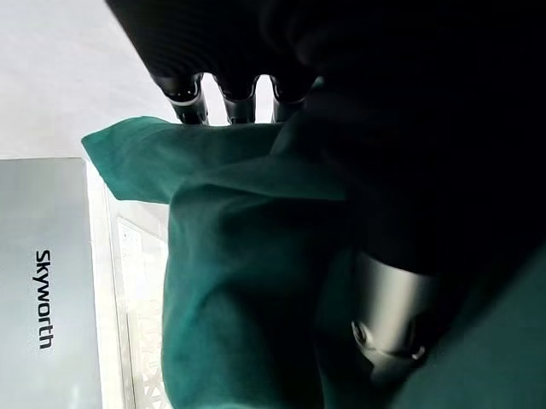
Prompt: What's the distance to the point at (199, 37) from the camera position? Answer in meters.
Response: 0.07 meters

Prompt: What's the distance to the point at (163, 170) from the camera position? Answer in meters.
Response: 0.13 meters

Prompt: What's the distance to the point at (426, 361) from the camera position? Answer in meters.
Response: 0.07 meters

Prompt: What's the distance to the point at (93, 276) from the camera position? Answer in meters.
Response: 0.21 meters

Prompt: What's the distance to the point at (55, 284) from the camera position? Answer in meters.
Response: 0.20 meters

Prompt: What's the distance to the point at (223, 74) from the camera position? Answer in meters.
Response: 0.08 meters

